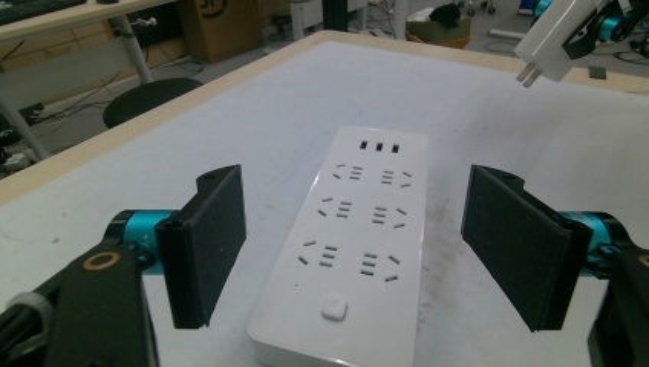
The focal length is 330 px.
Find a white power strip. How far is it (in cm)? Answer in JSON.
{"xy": [334, 318], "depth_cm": 17.4}
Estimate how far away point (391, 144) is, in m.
0.30
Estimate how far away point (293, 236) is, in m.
0.22
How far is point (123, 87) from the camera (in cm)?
211.3
